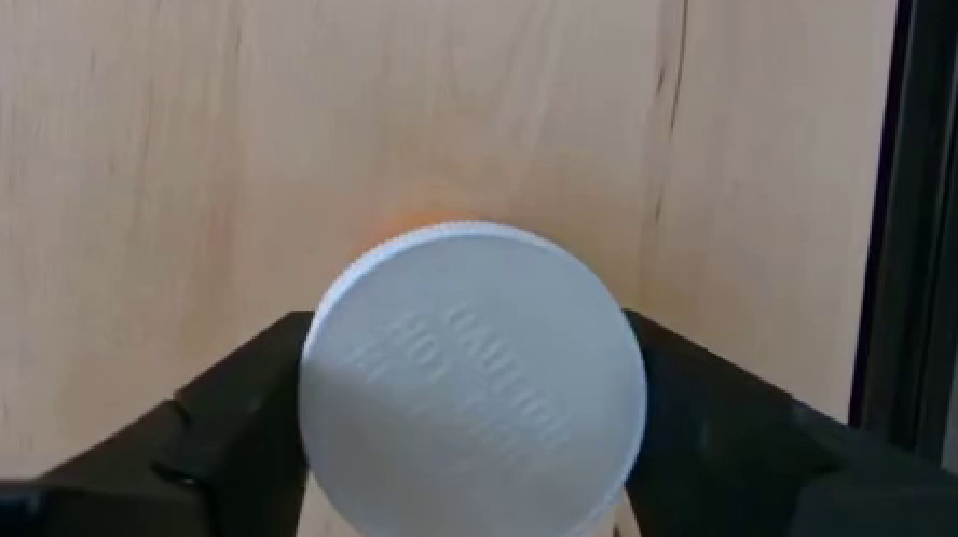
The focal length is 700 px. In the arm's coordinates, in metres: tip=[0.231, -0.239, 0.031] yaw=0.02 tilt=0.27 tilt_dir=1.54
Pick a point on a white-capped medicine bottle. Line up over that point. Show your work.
White-capped medicine bottle: pixel (471, 395)
Spot straight below the gripper: (466, 347)
Gap right in the picture ~ -0.002 m
Gap up in the picture ~ 0.000 m
Picture right, in the arm's axes = (cos(yaw), sin(yaw)) = (cos(0.02), sin(0.02)) = (1.000, 0.020)
Picture up, in the arm's axes = (-sin(yaw), cos(yaw)) = (-0.020, 1.000)
Move = gap right * picture right + gap up * picture up = -0.002 * (1.000, 0.020) + 0.000 * (-0.020, 1.000) = (-0.002, 0.000) m
Target = tip + move = (0.231, -0.239) + (-0.002, 0.000) = (0.229, -0.239) m
Length of the move = sqrt((-0.002)**2 + 0.000**2) = 0.002 m
Lined up already (within 0.02 m)? 0.002 < 0.02, so yes
